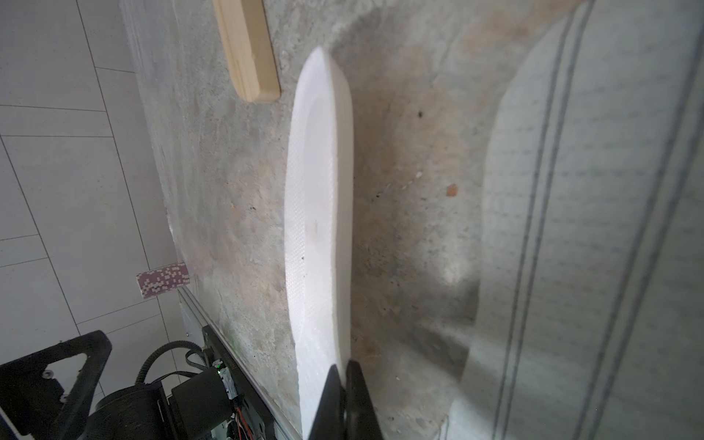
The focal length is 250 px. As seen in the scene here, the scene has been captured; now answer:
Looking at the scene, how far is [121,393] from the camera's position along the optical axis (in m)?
0.264

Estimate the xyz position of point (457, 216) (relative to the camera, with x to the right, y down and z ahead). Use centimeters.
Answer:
(3.7, -0.5, 7.7)

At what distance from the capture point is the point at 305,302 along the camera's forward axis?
128 mm

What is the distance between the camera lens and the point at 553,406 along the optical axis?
69 mm

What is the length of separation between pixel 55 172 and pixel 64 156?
0.089 ft

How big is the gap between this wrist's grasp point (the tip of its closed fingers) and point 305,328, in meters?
0.042

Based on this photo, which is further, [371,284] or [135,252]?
[135,252]

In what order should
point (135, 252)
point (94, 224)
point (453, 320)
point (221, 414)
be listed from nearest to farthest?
1. point (453, 320)
2. point (221, 414)
3. point (94, 224)
4. point (135, 252)

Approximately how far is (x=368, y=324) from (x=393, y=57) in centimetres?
10.3

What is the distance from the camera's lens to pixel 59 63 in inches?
14.93

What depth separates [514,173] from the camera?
64 mm

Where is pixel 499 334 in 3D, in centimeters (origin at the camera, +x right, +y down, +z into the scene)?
(4.9, 2.9, 7.6)

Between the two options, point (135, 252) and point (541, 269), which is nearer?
point (541, 269)

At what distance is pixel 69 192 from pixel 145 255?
0.151 m

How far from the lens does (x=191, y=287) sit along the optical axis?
445mm

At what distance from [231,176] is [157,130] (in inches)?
10.31

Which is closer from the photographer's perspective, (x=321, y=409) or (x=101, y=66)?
(x=321, y=409)

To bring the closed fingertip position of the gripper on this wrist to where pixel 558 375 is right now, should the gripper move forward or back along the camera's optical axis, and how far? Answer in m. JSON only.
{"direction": "back", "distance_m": 0.028}

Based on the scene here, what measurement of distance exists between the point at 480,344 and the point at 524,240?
36mm

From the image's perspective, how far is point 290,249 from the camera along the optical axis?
140mm

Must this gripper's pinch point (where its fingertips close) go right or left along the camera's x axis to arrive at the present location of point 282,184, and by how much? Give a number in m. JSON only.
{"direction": "left", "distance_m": 0.036}

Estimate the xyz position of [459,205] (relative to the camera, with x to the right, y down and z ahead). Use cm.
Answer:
(3.7, -0.8, 7.6)

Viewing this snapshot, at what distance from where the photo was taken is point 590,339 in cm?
6.0

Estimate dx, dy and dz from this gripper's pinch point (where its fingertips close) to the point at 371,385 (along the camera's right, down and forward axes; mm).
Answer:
(15, 23, 33)

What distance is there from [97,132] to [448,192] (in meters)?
0.588

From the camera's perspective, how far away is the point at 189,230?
357 mm

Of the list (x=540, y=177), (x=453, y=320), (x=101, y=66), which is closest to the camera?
(x=540, y=177)
